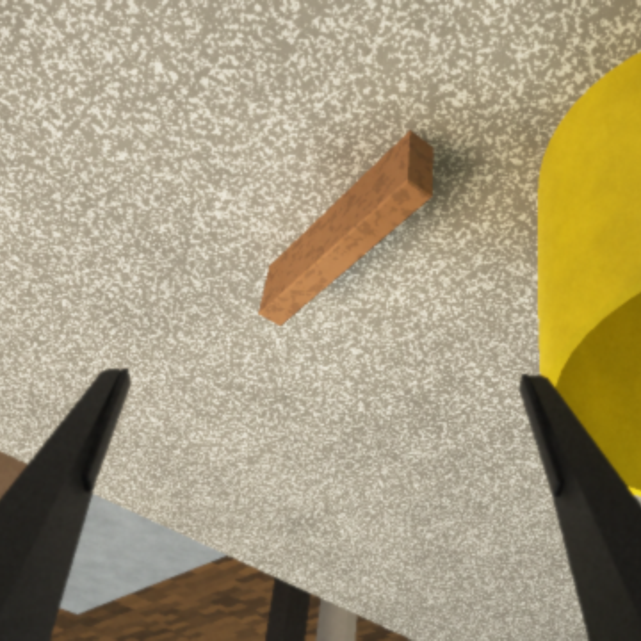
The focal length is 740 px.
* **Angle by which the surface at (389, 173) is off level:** 90°
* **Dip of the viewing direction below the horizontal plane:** 41°
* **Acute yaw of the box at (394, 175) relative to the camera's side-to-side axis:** 54°
